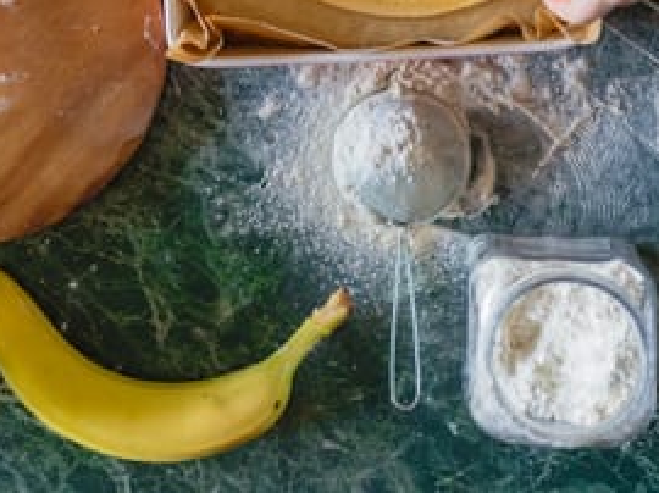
### Give me the range from the camera to the whole yellow banana located at [137, 401].
roughly 102.0 cm

### How far is the glass jar located at [560, 340] from the whole yellow banana located at [137, 401]?
roughly 20.7 cm

### How far apart, point to point, are point [569, 62] and point [186, 325]?
roughly 22.8 cm

### distance from camera to the glass jar located at [560, 340]?
roughly 98.6 cm

### What's the z-distance of point [569, 62] from the camera?
roughly 104.6 cm

### Less than 200 cm between the lens and point [186, 325]? (Y/N)
Y

### How long would a straight line from point [335, 35] to point [316, 13] be?
roughly 1.4 cm

### Guess how far point [316, 13] is from the lens.
roughly 101.4 cm

